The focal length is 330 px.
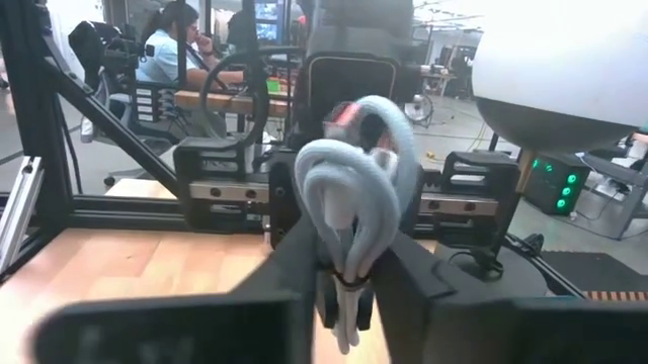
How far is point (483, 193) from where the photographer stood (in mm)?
181

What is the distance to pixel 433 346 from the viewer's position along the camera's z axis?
0.07 m

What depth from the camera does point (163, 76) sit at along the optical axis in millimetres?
1657

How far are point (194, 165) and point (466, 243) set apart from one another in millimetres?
165

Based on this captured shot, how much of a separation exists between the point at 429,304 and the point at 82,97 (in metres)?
0.50

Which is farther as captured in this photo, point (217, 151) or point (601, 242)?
point (601, 242)

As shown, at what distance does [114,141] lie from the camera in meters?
0.44

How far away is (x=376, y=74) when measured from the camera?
0.559ft

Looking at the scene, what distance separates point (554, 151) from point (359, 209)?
404 millimetres

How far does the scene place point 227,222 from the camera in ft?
0.65

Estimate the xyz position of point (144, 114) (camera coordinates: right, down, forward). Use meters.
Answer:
(-0.942, -0.346, 1.709)

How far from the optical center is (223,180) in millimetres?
187

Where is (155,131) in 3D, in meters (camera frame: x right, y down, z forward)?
(-0.905, -0.261, 1.751)

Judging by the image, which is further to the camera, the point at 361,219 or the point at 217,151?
the point at 217,151

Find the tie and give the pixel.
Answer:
[350,278]

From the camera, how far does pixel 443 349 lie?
6.1 cm

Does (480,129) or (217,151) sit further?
(480,129)

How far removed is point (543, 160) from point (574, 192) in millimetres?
404
